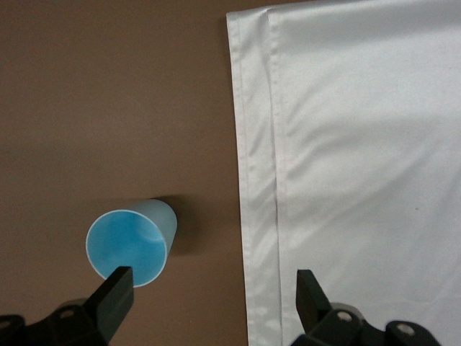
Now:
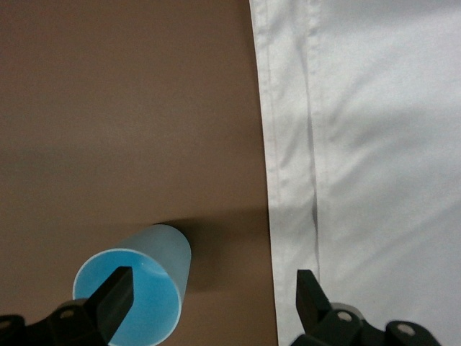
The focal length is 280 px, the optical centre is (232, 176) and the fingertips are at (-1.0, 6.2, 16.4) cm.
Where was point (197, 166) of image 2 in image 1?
[183, 153]
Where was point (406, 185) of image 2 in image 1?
[346, 172]
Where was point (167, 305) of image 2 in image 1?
[157, 257]
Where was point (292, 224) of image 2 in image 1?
[258, 201]
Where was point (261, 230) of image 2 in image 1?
[233, 205]
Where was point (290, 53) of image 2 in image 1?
[258, 67]
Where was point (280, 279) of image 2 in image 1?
[248, 245]
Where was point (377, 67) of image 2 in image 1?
[324, 80]
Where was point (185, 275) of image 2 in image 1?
[171, 235]
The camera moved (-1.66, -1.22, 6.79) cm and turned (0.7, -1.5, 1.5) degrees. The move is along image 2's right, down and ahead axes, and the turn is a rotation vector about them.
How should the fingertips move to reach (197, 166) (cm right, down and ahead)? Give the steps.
Same point in image 1: (183, 153)
Lens distortion: small
Without the rotation = (183, 153) rotated by (-0.7, 1.5, -1.5) degrees = (190, 158)
Parallax in y = 158 − 166 = -8 px, too small to triangulate
Depth by eye ≈ 25.5 cm
Right of the camera ≈ -3.3 cm
Down from the camera ≈ -0.8 cm
From the fingertips = (right, down, depth) − fingertips = (-3.3, -0.8, 25.5) − (-1.0, 6.2, 16.4) = (-2.3, -7.0, 9.1) cm
Between the fingers? no
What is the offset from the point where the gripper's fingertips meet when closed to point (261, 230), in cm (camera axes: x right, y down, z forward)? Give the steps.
Same point in image 1: (233, 205)
Lens distortion: small
Without the rotation = (233, 205) rotated by (-0.7, 1.5, -1.5) degrees = (241, 208)
Parallax in y = 208 − 230 = -22 px
Pixels from centre = 208 − 176 = 32 px
Depth = (focal length × move down − pixels from centre × move ahead) / parallax = (280 × (-1.22) − 32 × 6.79) / (-22) = (-341.6 − 217.28) / (-22) = -558.88 / (-22) = 25.4 cm
Right of the camera = (x − centre x) × depth / focal length = (261 − 232) × 25.4 / 280 = 2.6 cm
Down from the camera = (y − centre y) × depth / focal length = (230 − 176) × 25.4 / 280 = 4.9 cm
From the fingertips = (right, down, depth) − fingertips = (2.6, 4.9, 25.4) − (-1.0, 6.2, 16.4) = (3.6, -1.3, 9.0) cm
Between the fingers? no
